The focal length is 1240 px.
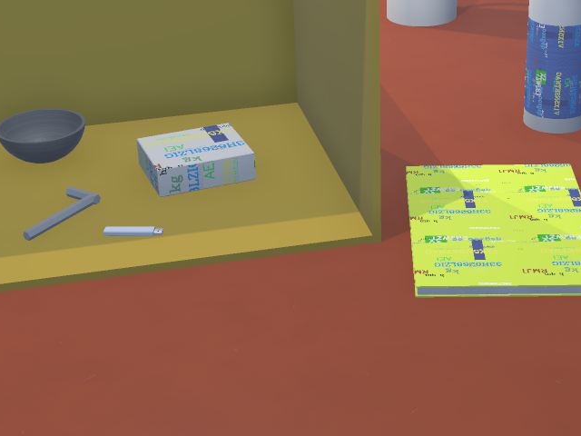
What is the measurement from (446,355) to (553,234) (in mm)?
185

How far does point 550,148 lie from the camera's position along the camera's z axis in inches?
45.53

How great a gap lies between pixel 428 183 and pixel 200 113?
0.922ft

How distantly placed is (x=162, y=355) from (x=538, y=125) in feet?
1.633

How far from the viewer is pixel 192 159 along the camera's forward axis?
1.084m

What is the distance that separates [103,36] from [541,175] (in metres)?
0.439

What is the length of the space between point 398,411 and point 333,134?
367mm

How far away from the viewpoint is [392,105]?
126.6 cm

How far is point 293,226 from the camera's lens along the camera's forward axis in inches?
40.17

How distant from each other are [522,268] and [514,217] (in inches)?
3.34

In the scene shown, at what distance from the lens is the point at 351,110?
1.019 metres

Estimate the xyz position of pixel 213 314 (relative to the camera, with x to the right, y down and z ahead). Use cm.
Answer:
(-5.7, 7.1, 91.4)

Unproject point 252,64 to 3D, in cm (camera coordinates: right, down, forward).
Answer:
(-3.8, -15.4, 123.8)

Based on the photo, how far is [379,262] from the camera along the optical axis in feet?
3.200

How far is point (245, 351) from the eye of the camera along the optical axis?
0.869 meters

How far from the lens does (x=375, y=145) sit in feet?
3.166

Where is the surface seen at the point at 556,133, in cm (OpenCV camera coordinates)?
(25.6, -8.2, 118.7)

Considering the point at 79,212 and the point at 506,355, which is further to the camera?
the point at 79,212

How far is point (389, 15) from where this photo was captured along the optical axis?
1.511 metres
